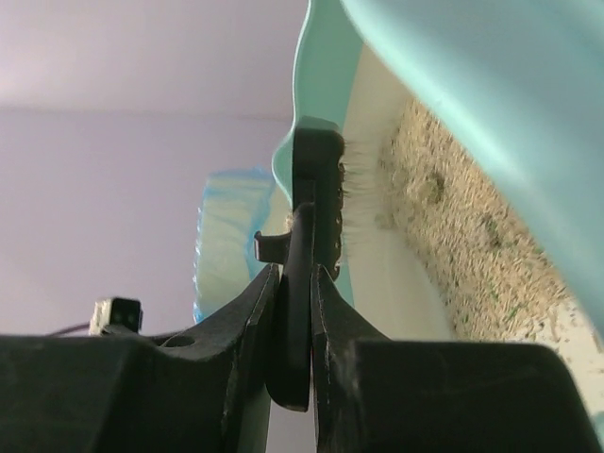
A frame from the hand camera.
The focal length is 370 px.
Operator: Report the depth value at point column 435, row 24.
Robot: 14.4 cm
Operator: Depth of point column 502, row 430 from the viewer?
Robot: 3.0 cm
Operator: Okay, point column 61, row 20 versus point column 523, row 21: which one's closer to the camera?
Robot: point column 523, row 21
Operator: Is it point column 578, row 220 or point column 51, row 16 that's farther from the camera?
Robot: point column 51, row 16
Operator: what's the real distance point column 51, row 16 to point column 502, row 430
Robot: 84.9 cm
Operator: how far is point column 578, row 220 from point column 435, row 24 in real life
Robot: 9.4 cm
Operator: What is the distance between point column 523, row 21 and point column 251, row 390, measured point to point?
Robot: 15.3 cm
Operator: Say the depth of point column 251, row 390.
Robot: 7.5 cm
